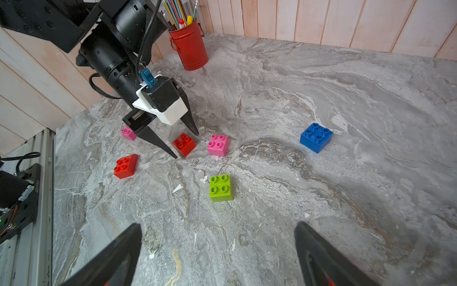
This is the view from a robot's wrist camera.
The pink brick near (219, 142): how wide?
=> About 37mm
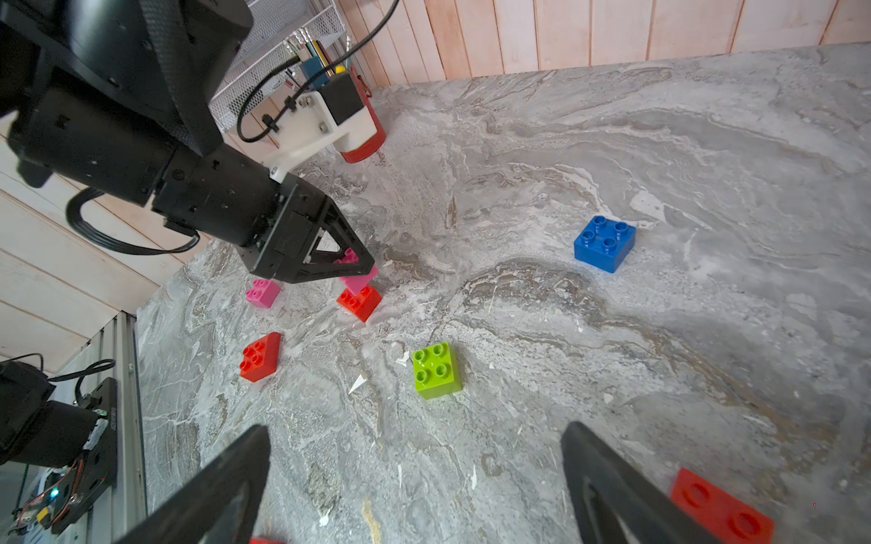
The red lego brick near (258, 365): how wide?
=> About 39mm
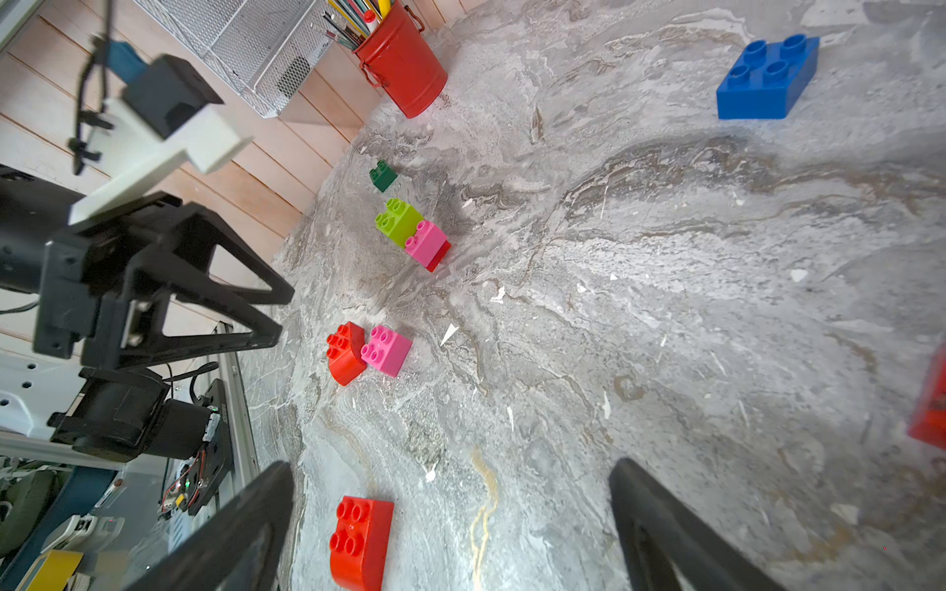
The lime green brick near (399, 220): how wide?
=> About 32mm
